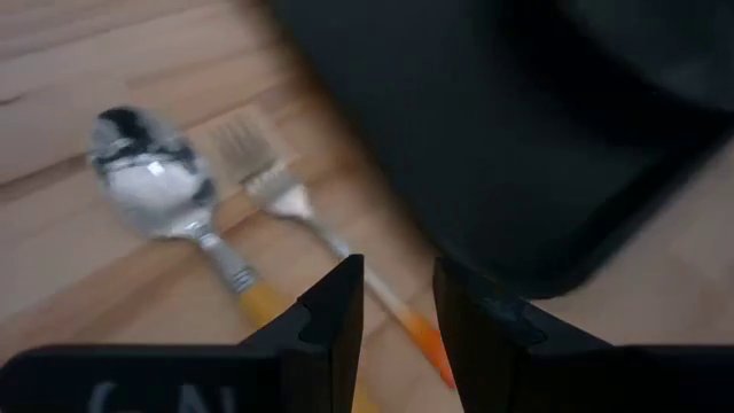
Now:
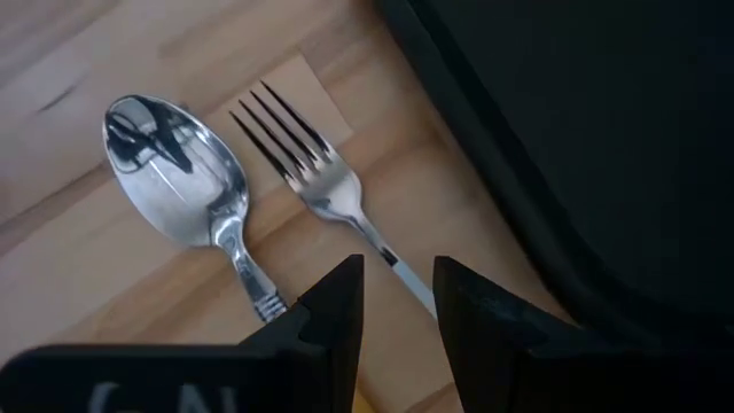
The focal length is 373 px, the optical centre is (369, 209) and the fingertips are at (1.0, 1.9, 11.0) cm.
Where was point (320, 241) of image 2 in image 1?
[272, 235]
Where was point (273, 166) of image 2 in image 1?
[234, 177]
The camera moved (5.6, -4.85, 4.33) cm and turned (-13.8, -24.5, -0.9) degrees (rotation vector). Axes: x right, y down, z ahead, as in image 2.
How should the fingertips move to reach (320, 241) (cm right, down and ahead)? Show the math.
Same point in image 1: (272, 235)
Lens distortion: small
Corrected for the turn = (272, 235) rotated by (13.8, 24.5, 0.9) degrees = (435, 143)
Parallax in x = 435 - 320 = 115 px
Pixels from centre = 435 - 369 = 66 px
Depth = (focal length · move right - pixels from centre · move ahead) / parallax = (373 · 5.6 - 66 · 4.33) / 115 = (2088.8 - 285.78) / 115 = 1803.02 / 115 = 15.7 cm
Right of the camera = (x - centre x) · depth / focal length = (320 - 369) · 15.7 / 373 = -2.1 cm
Down from the camera = (y - centre y) · depth / focal length = (241 - 209) · 15.7 / 373 = 1.3 cm
Offset = (right, down, depth) - fingertips = (-2.1, 1.3, 15.7) - (1.0, 1.9, 11.0) = (-3.1, -0.6, 4.7) cm
Between the fingers? no
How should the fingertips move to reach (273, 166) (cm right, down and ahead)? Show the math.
Same point in image 1: (234, 177)
Lens distortion: small
Corrected for the turn = (234, 177) rotated by (13.8, 24.5, 0.9) degrees = (399, 85)
Parallax in x = 399 - 273 = 126 px
Pixels from centre = 399 - 369 = 30 px
Depth = (focal length · move right - pixels from centre · move ahead) / parallax = (373 · 5.6 - 30 · 4.33) / 126 = (2088.8 - 129.9) / 126 = 1958.9 / 126 = 15.5 cm
Right of the camera = (x - centre x) · depth / focal length = (273 - 369) · 15.5 / 373 = -4.0 cm
Down from the camera = (y - centre y) · depth / focal length = (166 - 209) · 15.5 / 373 = -1.8 cm
Offset = (right, down, depth) - fingertips = (-4.0, -1.8, 15.5) - (1.0, 1.9, 11.0) = (-5.0, -3.7, 4.5) cm
Between the fingers? no
